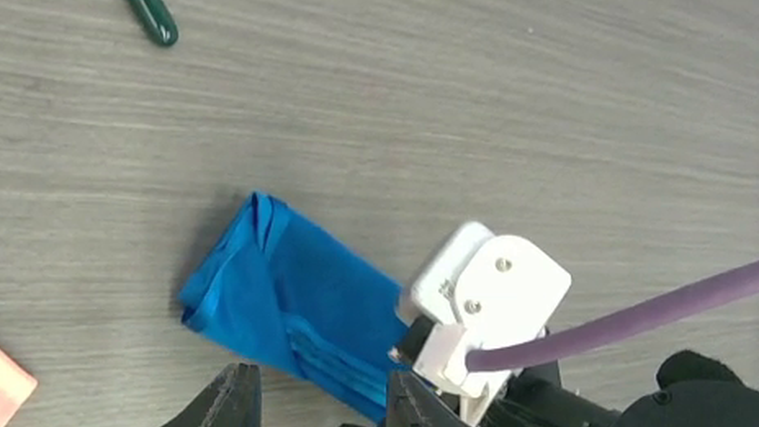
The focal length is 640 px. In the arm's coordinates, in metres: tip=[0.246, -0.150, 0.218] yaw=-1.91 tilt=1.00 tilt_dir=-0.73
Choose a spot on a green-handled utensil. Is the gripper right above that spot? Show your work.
Green-handled utensil: at (146, 4)
Going straight down, the gripper lands at: (115, 342)
Error right in the image ≈ 0.011 m
Error up in the image ≈ 0.170 m
Image right, in the arm's axes = (cos(yaw), sin(yaw)) = (cos(-1.91), sin(-1.91)) = (-0.333, -0.943)
Image up, in the arm's axes = (-sin(yaw), cos(yaw)) = (0.943, -0.333)
Move = error right × image right + error up × image up = 0.011 × (-0.333, -0.943) + 0.170 × (0.943, -0.333) = (0.157, -0.067) m
Goal = tip + move = (0.246, -0.150) + (0.157, -0.067) = (0.403, -0.217) m
Length of the move = √(0.157² + (-0.067)²) = 0.171 m
Lined up (within 0.02 m)? 0.171 ≥ 0.02, so no
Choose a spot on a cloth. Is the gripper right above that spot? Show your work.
Cloth: at (280, 292)
Going straight down, the gripper lands at: (115, 342)
Error right in the image ≈ 0.082 m
Error up in the image ≈ 0.027 m
Image right, in the arm's axes = (cos(yaw), sin(yaw)) = (cos(-1.91), sin(-1.91)) = (-0.333, -0.943)
Image up, in the arm's axes = (-sin(yaw), cos(yaw)) = (0.943, -0.333)
Move = error right × image right + error up × image up = 0.082 × (-0.333, -0.943) + 0.027 × (0.943, -0.333) = (-0.002, -0.086) m
Goal = tip + move = (0.246, -0.150) + (-0.002, -0.086) = (0.244, -0.236) m
Length of the move = √((-0.002)² + (-0.086)²) = 0.086 m
Lined up (within 0.02 m)? 0.086 ≥ 0.02, so no
